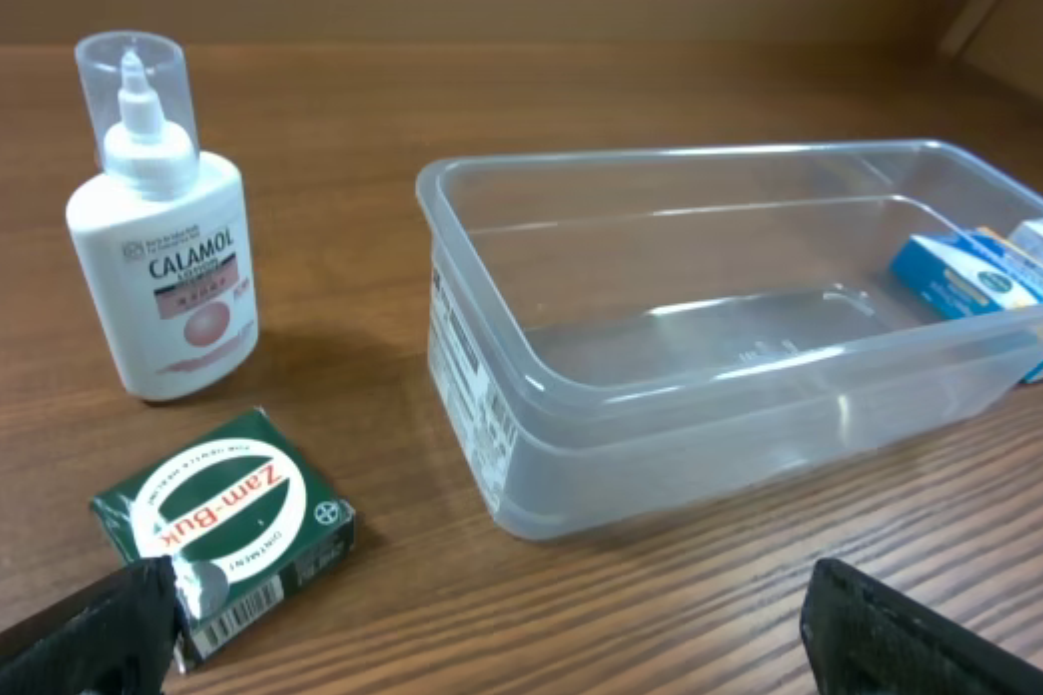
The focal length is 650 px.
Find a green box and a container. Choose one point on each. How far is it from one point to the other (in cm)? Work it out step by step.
Green box: pixel (228, 508), depth: about 21.5 cm
Container: pixel (686, 348), depth: about 34.9 cm
Gap in the image plane: about 19.9 cm
Depth gap = 34.9 - 21.5 = 13.4 cm
Total distance = sqrt(gap in the image plane^2 + depth gap^2) = sqrt(19.9^2 + 13.4^2) = 24.0 cm
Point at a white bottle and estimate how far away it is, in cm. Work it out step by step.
Pixel: (158, 228)
Edge pixels: (72, 237), (241, 181)
Apparent span = sqrt((241 - 72)^2 + (237 - 181)^2) = 178 px
Actual span: about 5.8 cm
Distance = focal length * actual span / apparent span = 650 * 5.8 / 178 = 21.2 cm
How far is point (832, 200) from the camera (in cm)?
34.5
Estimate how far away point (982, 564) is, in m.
0.28
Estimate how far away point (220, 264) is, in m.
0.25
